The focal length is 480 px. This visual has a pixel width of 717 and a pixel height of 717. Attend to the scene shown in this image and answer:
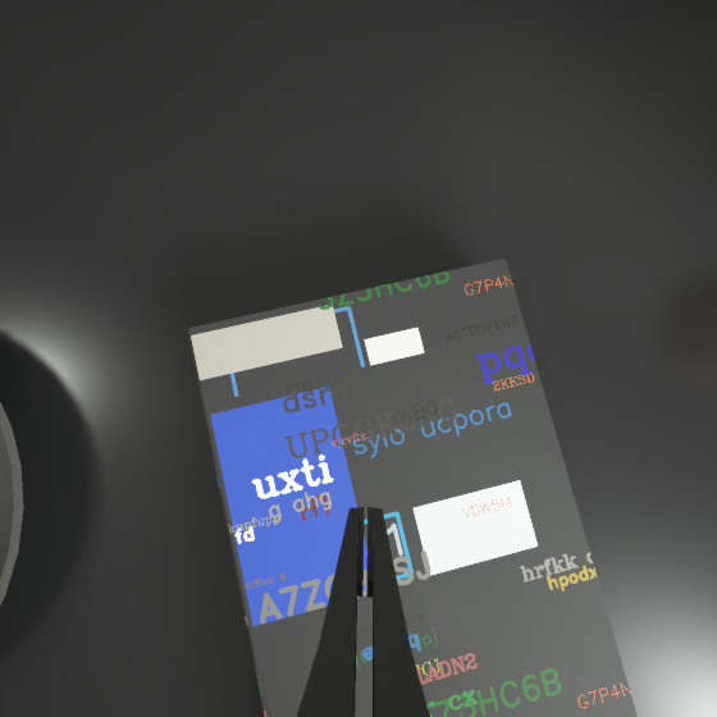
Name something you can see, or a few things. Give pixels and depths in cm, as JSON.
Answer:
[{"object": "book", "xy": [444, 479], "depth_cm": 16.6}]

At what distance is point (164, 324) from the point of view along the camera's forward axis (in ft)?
0.619

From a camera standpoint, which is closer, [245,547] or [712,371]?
[245,547]

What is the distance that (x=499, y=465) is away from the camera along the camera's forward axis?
0.550 ft

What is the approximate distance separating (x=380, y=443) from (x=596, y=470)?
0.090m

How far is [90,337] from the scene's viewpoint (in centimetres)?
18.7

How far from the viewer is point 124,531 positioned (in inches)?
6.99

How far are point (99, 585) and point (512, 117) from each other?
0.249m

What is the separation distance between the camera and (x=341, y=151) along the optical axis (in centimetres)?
20.2

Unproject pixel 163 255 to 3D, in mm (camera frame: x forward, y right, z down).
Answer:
(192, -78, -41)

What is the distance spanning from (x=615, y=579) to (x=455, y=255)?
0.140 metres

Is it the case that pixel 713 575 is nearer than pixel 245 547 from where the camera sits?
No

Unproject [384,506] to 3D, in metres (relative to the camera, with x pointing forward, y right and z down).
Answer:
(0.164, 0.009, 0.050)

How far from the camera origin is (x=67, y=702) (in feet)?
0.555

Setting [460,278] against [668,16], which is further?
[668,16]

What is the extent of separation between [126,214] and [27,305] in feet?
0.169

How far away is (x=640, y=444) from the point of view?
19.2cm

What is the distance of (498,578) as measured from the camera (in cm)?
16.2
